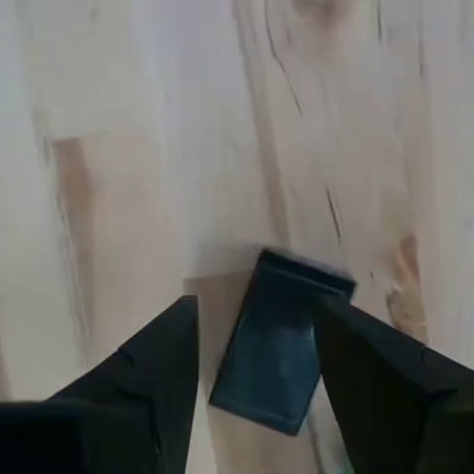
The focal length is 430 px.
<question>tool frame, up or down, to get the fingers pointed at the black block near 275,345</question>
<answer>Down.</answer>
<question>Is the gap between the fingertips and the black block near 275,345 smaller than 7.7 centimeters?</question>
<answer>Yes.</answer>
